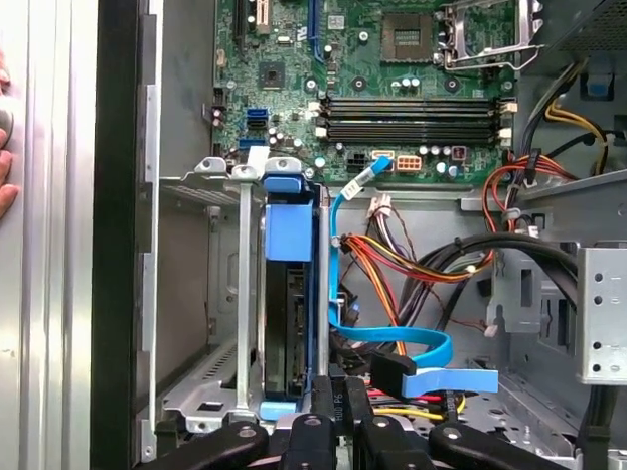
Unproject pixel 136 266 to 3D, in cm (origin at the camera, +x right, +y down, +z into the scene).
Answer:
(-7.9, 1.4, 17.6)

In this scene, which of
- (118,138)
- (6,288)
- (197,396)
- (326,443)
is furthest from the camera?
(6,288)

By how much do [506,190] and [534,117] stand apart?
6.0 cm

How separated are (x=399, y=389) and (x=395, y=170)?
0.717 ft

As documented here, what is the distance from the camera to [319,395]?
0.139 metres

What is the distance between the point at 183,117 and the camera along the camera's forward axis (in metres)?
0.279

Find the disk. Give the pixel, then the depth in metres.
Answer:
[290, 307], 0.191 metres

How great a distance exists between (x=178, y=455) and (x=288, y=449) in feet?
0.086

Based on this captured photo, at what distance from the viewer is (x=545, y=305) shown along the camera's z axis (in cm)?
31.6

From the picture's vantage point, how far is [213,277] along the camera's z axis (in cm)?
34.4

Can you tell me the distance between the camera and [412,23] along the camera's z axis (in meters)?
0.325

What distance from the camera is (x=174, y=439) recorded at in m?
0.176

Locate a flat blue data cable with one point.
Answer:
(423, 361)

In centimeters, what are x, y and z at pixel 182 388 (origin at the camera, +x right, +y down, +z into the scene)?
(-7.2, 8.4, 21.6)

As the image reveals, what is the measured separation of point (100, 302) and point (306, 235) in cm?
9.6

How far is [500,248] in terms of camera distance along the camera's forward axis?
0.278 meters

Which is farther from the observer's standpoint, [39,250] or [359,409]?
[39,250]

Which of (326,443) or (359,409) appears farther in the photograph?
(359,409)

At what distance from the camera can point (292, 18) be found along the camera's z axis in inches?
13.08
